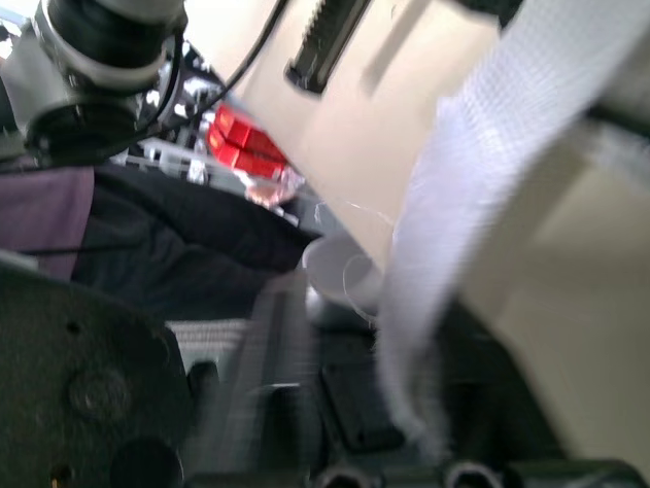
> Is pixel x=641, y=35 farther from the camera than pixel x=53, y=328, or is it the other way around?
pixel x=53, y=328
> If you measured straight from pixel x=583, y=63 to pixel x=158, y=439 with a ruler, what would you get, in centimetres? Don't use digits.
nineteen centimetres
> Which one is farther, camera-wise: pixel x=8, y=80 or pixel x=369, y=75?
pixel x=8, y=80
> Please tell me the depth of pixel x=583, y=63 as seen from the camera. In centimetres, please. Don't use digits.
eight centimetres
> Estimate depth: pixel x=147, y=420. In centimetres, please. Don't use digits.
seventeen centimetres
